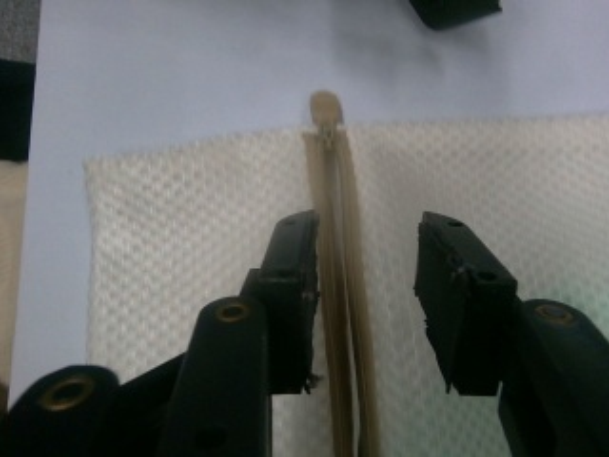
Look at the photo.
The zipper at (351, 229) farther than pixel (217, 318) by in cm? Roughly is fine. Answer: around 7 cm
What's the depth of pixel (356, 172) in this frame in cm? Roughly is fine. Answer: around 15 cm
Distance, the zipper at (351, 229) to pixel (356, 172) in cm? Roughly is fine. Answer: around 2 cm
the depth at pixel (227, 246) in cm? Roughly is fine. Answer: around 14 cm
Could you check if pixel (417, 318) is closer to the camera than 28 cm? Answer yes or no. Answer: yes
